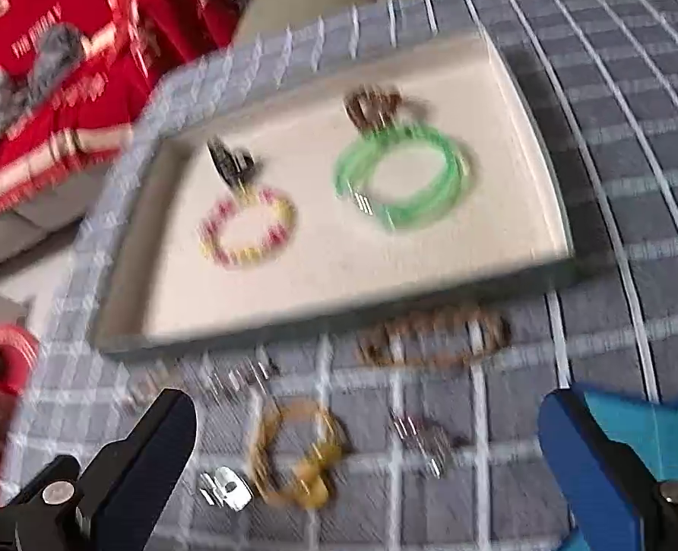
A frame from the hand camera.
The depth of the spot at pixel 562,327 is 0.200 meters.
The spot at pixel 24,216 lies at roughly 1.326 meters from the camera.
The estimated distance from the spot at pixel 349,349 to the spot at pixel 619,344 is 0.135 meters.
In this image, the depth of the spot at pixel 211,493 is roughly 0.228 meters.
